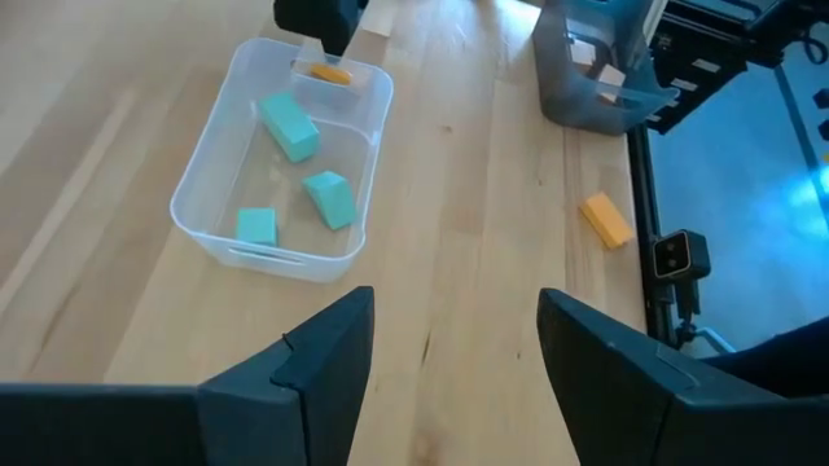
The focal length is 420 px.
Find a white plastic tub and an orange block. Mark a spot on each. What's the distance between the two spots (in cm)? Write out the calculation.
White plastic tub: at (240, 174), depth ≈ 40.4 cm
Orange block: at (600, 211), depth ≈ 47.6 cm
Offset across the image ≈ 38.1 cm
Depth offset = 47.6 - 40.4 = 7.2 cm
Distance = √(offset across the image² + depth offset²) = √(38.1² + 7.2²) = 38.8 cm
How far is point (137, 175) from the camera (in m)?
0.376
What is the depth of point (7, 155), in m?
0.355
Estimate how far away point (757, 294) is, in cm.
162.7
